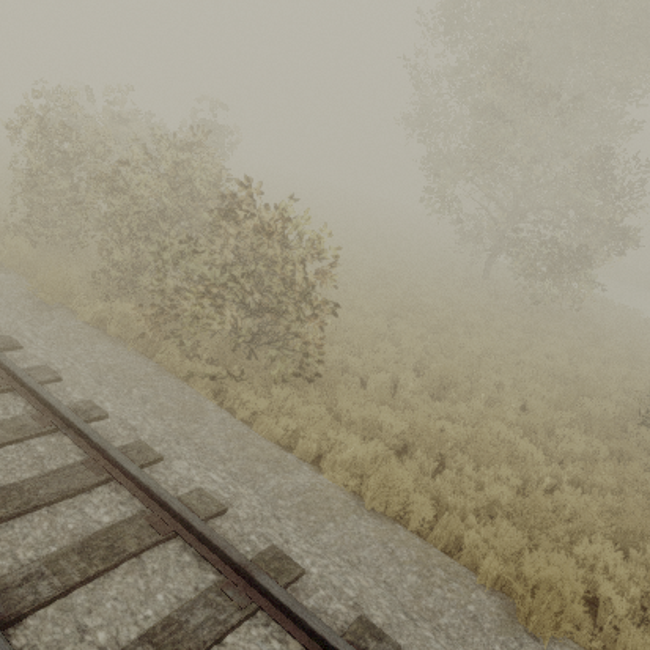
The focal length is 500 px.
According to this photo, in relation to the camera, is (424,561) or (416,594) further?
(424,561)

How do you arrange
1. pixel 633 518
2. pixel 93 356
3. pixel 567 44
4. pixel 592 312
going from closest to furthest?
pixel 633 518
pixel 93 356
pixel 567 44
pixel 592 312

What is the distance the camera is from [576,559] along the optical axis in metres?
5.94

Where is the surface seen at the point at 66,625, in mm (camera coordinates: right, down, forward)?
(-1782, 2124, 3785)

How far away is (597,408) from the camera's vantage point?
403 inches

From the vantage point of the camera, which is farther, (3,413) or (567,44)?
(567,44)

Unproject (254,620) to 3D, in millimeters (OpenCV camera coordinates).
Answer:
(-527, 2326, 4019)

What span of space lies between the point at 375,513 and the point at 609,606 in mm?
2814

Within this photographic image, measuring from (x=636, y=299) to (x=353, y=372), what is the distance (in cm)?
3270

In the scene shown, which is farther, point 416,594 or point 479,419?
point 479,419

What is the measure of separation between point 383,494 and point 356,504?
13.1 inches

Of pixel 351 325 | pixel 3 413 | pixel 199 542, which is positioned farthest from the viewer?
pixel 351 325

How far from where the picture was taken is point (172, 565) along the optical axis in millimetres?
4403

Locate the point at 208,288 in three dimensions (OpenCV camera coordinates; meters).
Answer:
(-1.74, -0.55, 8.13)

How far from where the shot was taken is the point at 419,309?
50.6 feet

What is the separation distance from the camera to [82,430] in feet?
18.3

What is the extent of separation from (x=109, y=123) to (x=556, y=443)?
16278 millimetres

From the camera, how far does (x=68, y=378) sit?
6953 mm

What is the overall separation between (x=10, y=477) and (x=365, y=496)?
3.54 m

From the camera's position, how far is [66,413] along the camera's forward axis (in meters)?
5.81

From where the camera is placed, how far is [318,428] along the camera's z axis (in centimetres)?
749

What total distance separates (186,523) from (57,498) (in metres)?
1.21

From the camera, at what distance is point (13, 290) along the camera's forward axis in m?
9.74
